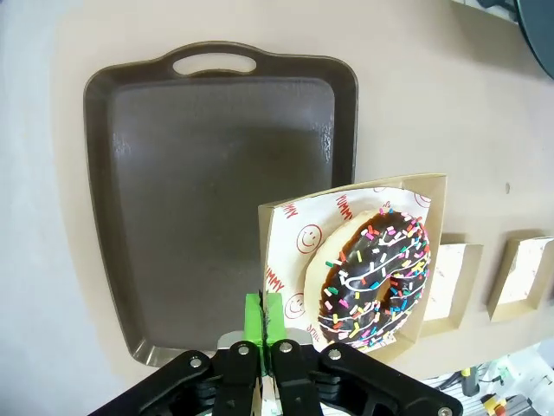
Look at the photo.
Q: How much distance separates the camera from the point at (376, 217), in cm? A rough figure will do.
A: 15 centimetres.
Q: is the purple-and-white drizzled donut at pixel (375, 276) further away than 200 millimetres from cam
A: No.
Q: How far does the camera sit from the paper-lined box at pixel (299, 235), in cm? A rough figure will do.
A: 14 centimetres.
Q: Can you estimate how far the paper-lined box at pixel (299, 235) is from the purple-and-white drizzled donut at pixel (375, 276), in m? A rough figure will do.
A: 0.04 metres.
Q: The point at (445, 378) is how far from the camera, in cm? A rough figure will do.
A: 68 centimetres.
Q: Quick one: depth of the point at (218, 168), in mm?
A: 331 millimetres.
